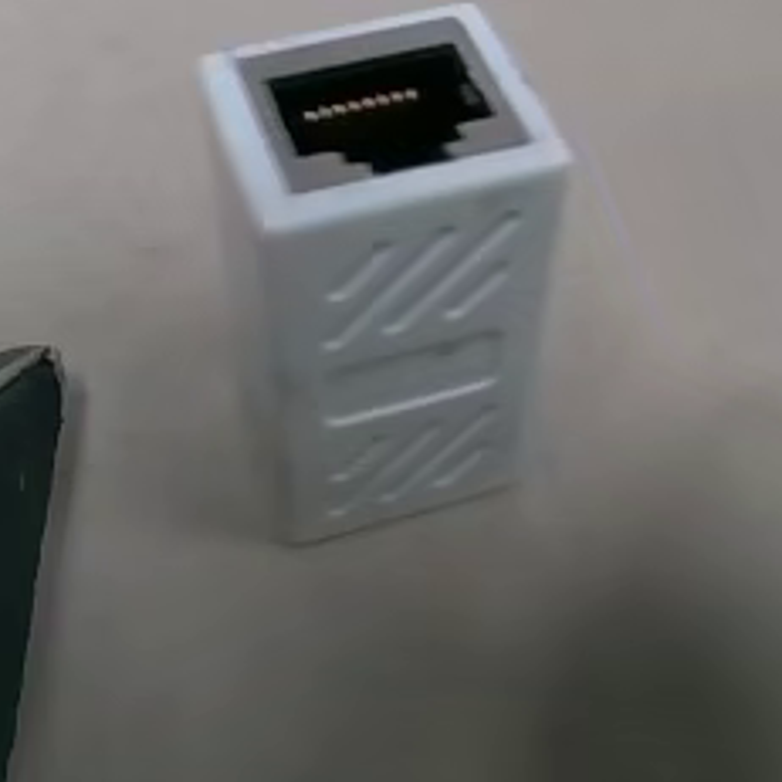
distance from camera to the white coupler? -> About 8.7 centimetres
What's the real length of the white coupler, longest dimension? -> About 3.7 centimetres
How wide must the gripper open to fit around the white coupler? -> About 2.0 centimetres
